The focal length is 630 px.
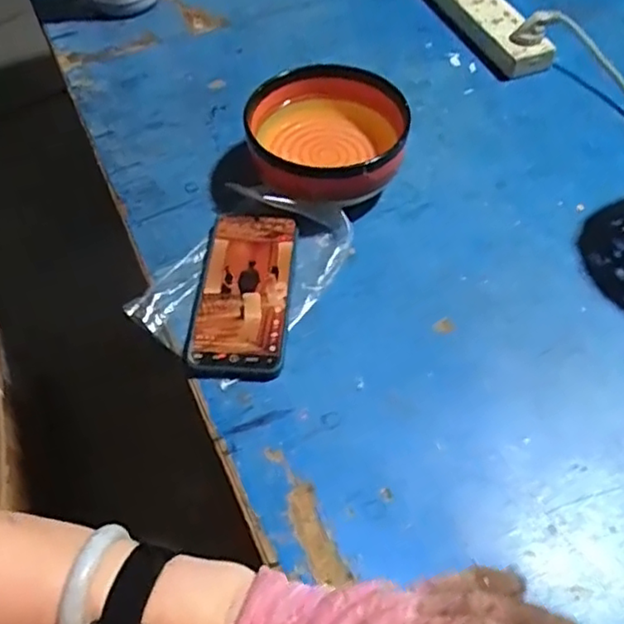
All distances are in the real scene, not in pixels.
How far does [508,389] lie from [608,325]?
0.364ft

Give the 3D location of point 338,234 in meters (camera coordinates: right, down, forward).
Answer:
(0.024, -0.070, 0.573)

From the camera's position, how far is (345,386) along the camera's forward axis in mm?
491

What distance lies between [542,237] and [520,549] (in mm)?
285

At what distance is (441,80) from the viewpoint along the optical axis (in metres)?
0.714

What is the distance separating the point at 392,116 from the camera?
0.568m

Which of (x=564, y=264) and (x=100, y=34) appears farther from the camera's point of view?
(x=100, y=34)

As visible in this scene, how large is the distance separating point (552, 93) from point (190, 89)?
40.0 centimetres

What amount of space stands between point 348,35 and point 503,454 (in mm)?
549

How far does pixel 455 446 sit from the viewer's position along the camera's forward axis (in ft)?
1.510

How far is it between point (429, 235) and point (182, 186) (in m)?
0.253

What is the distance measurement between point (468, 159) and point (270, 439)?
1.157 feet

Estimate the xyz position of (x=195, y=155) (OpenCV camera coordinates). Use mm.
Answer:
(-122, -164, 660)

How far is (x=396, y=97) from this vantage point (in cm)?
56.4

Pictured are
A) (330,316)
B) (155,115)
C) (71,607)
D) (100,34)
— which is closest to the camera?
(71,607)

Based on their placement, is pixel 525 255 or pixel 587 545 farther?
pixel 525 255

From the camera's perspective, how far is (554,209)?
1.935 feet

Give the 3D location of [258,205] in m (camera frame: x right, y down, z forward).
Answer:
(-0.049, -0.098, 0.581)

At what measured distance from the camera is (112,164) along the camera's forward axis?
650 millimetres

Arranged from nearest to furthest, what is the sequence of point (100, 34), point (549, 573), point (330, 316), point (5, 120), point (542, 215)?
point (549, 573)
point (330, 316)
point (542, 215)
point (100, 34)
point (5, 120)

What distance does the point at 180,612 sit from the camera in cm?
32.4

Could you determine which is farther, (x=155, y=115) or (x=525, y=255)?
(x=155, y=115)

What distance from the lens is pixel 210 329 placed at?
0.511 m
